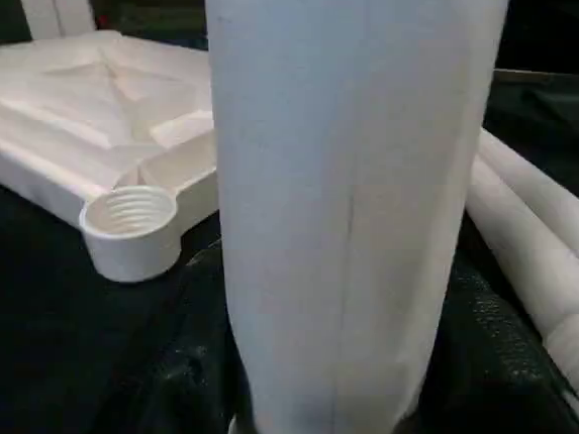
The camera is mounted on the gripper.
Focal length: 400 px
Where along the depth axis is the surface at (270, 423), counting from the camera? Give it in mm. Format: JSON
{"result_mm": 70}
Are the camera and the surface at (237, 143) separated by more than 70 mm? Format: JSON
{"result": false}
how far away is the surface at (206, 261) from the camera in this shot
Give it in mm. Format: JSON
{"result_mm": 78}
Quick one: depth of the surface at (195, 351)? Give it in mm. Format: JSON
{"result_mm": 59}
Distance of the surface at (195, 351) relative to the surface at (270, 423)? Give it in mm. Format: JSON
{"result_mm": 23}
